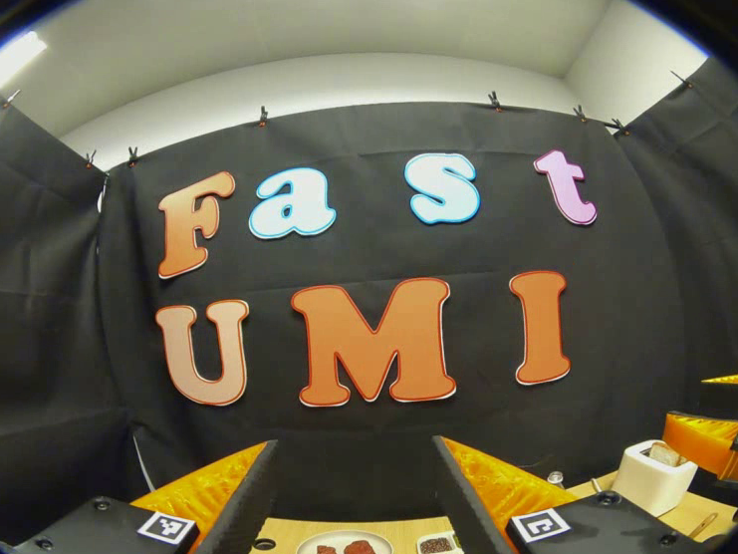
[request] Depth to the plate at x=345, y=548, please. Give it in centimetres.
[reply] Around 43.6 centimetres.
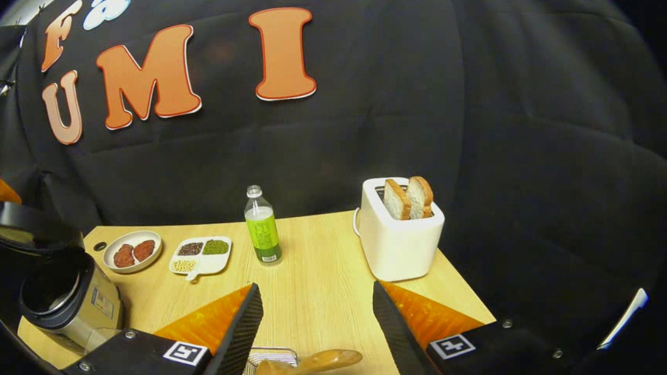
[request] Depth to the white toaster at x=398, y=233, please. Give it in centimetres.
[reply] Around 39.4 centimetres.
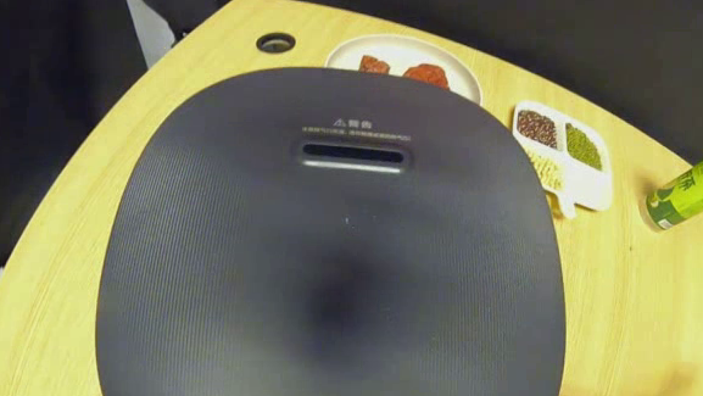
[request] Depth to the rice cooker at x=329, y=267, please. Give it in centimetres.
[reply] Around 14.9 centimetres.
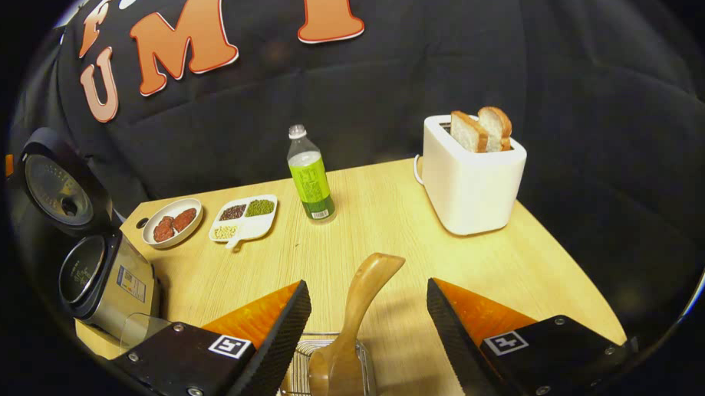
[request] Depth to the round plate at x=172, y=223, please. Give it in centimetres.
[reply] Around 53.1 centimetres.
